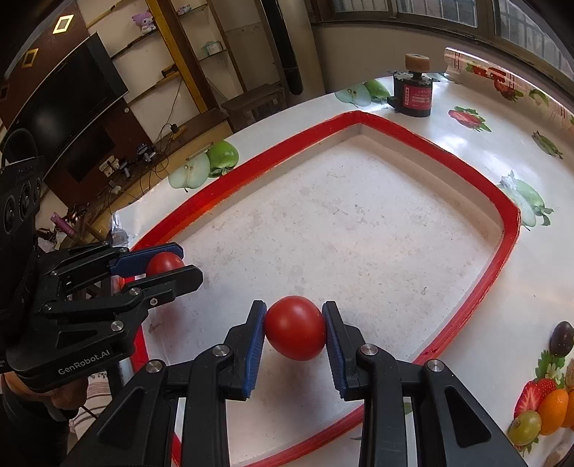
How far away from the viewer does pixel [320, 118] sit (centimeters)?
Answer: 27.1 cm
What's the camera depth reading for pixel [355, 121] (centimeters)?
Answer: 23.0 cm
Of pixel [288, 282] and pixel [283, 413], which lies nearer to the camera?
Answer: Pixel [283, 413]
Has pixel [468, 274] got more than 6 cm of space between it and the camera? Answer yes or no.
Answer: Yes
In this picture, how far from the camera is pixel [460, 344] (centimeters)?
Answer: 10.0 cm
